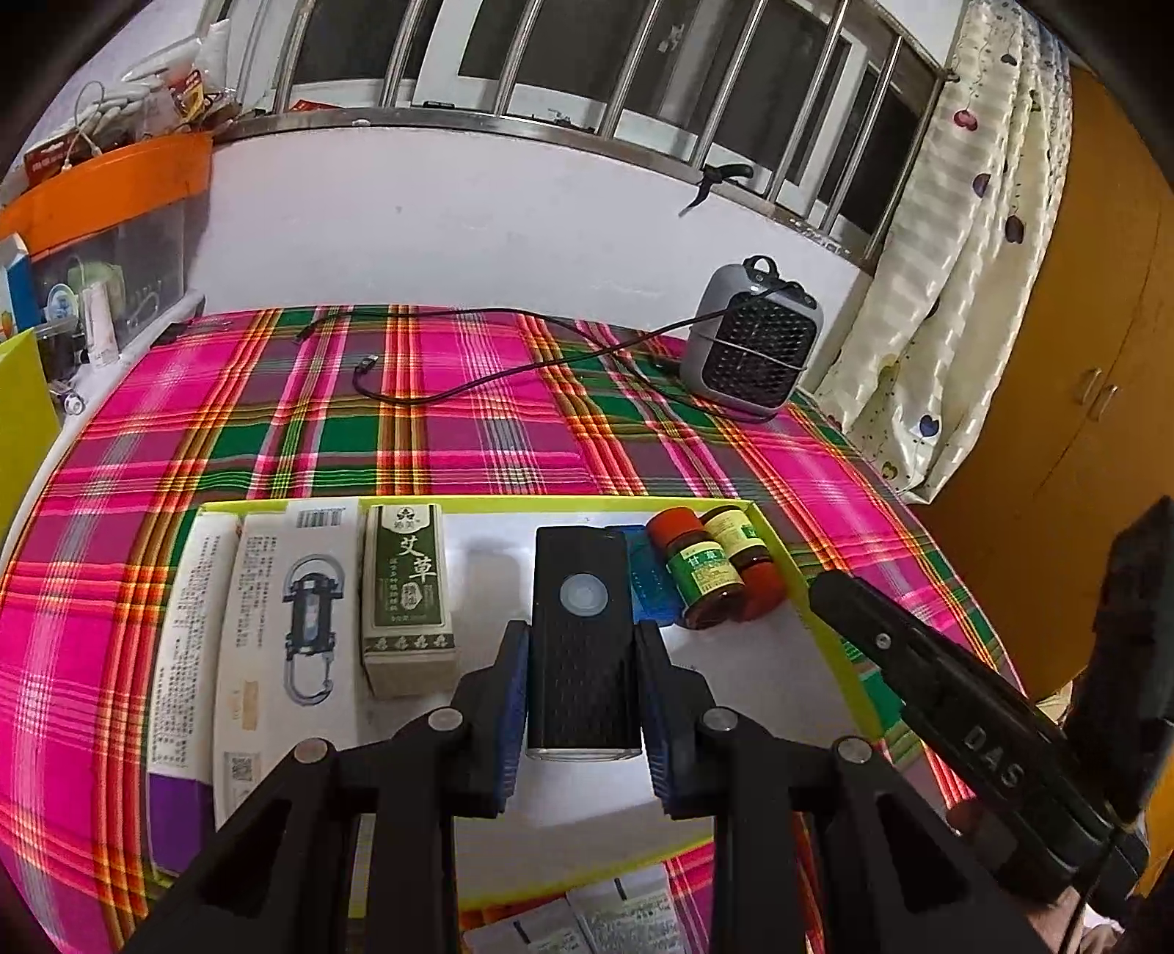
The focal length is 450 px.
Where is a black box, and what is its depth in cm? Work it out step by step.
Pixel: (582, 632)
Opposite edges: (530, 642), (633, 642)
Size in the image = 633 - 530 = 103 px
True size ≈ 2.7 cm
Distance = focal length · true size / size in the image = 450 · 2.7 / 103 = 11.8 cm
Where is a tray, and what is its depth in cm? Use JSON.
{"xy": [478, 505], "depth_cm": 19.0}
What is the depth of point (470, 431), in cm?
27.5
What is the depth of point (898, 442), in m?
0.676
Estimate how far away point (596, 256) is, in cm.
53.8
